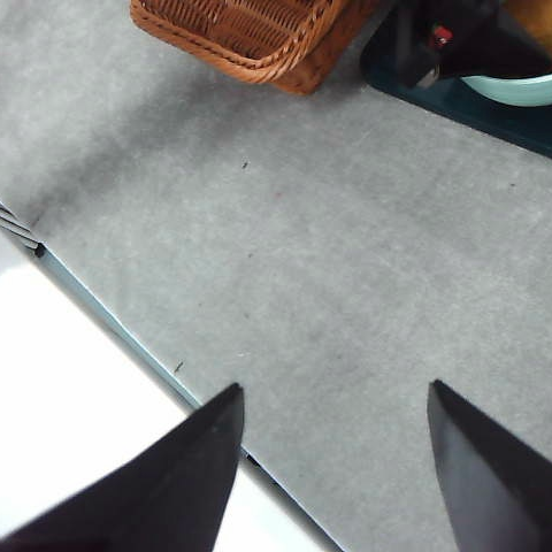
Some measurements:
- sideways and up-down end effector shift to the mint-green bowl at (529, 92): Right 107 mm, up 62 mm.
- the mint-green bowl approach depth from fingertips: 197 mm.
